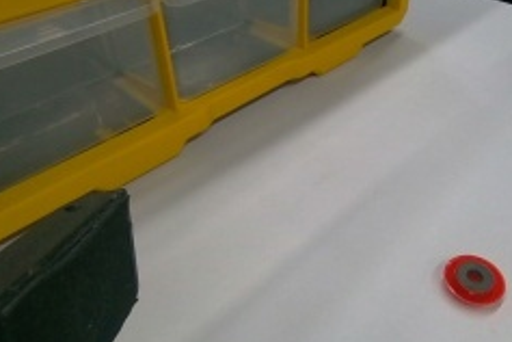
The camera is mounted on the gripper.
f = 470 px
> How wide do my fingers need to spread to hold the red disc @ [474, 280] in cm?
2.8 cm
> what is distance of the red disc @ [474, 280] to the camera
Measure in cm.
22.8 cm
